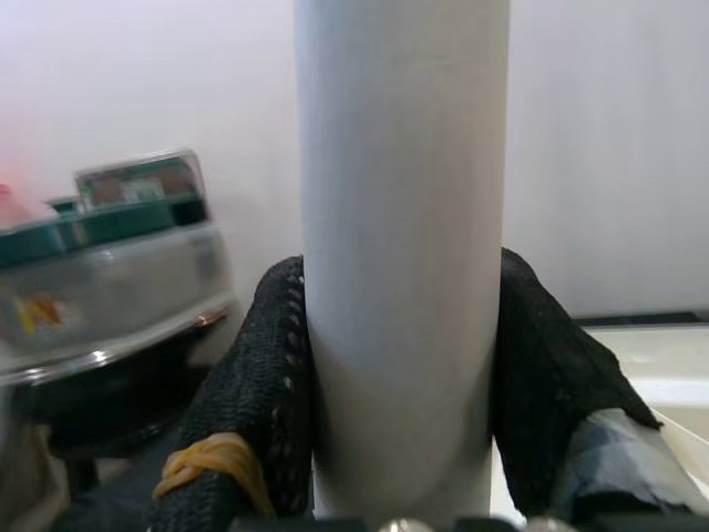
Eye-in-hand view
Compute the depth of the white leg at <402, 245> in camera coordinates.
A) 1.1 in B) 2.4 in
B
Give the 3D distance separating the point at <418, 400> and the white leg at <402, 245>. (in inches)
0.9 in
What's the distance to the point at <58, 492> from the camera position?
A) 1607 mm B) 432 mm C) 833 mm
C
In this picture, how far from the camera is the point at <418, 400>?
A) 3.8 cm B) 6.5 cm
B
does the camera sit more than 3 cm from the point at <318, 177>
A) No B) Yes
B
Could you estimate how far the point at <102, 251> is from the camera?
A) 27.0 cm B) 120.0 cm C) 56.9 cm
C
